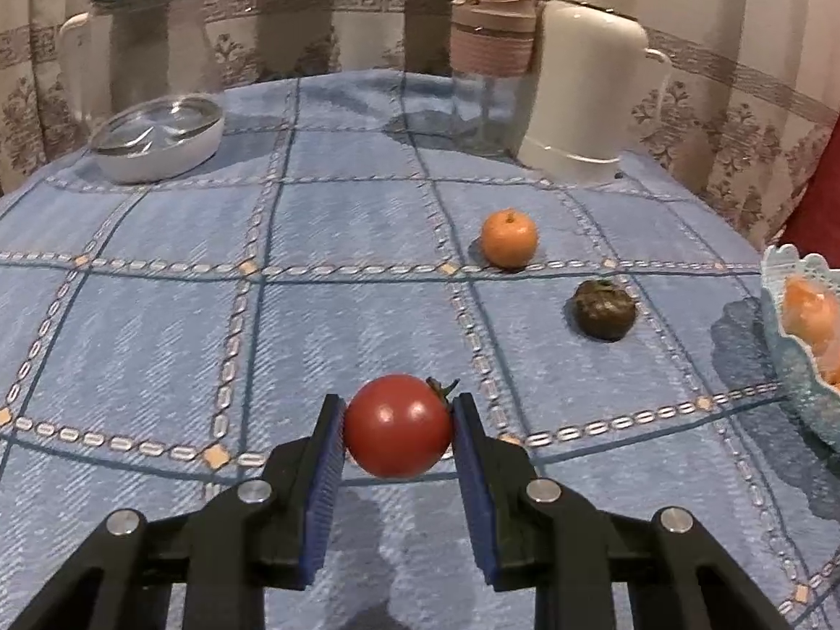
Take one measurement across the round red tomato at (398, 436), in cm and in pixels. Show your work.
Actual size ≈ 2.9 cm
Edge pixels: (397, 478), (400, 373)
Size in the image = √((400 − 397)² + (478 − 373)²) = 105 px
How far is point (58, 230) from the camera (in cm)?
27.5
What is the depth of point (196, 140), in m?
0.380
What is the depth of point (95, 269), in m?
0.251
